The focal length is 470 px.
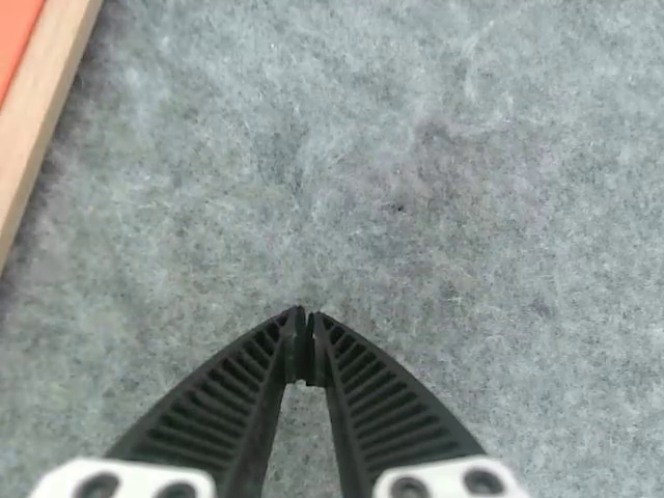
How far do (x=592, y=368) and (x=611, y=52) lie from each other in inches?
4.84

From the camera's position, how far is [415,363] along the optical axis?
0.15m

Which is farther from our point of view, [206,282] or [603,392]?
[603,392]

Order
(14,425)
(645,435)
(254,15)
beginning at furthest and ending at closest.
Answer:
(645,435) > (254,15) > (14,425)

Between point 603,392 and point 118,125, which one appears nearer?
point 118,125

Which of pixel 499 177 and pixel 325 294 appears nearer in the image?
pixel 325 294

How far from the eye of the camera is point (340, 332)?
0.12m

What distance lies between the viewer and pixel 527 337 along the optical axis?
0.534 feet

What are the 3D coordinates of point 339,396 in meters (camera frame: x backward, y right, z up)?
(-0.097, 0.000, -0.030)

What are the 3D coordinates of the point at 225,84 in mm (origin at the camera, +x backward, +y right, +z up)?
(-144, -36, 51)

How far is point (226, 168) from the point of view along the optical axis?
14.1 centimetres

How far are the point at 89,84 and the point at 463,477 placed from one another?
13.6 cm

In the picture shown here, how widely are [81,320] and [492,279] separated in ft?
0.42

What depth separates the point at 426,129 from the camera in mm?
161

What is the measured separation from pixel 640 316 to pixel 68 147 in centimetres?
20.0

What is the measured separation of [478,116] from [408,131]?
28mm

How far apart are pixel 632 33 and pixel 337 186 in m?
0.14

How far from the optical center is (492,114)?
168 mm

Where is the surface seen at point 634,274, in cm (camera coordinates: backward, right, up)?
(-17.7, 11.0, -0.9)

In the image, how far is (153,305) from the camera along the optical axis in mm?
131

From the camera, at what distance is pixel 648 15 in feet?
0.63

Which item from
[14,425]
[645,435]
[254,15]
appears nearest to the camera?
[14,425]

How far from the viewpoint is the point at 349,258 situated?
0.15 m
